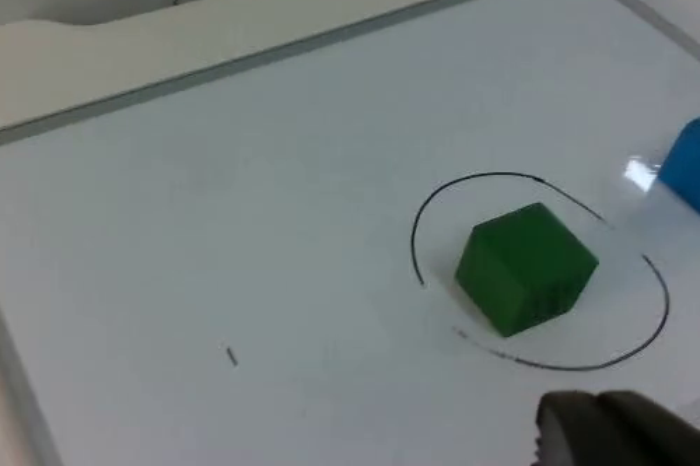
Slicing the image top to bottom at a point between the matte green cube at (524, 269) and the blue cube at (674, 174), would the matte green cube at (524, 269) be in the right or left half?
left
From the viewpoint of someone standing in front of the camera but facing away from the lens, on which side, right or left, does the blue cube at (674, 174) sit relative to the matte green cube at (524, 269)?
right
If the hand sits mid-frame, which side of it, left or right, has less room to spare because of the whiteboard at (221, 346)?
left
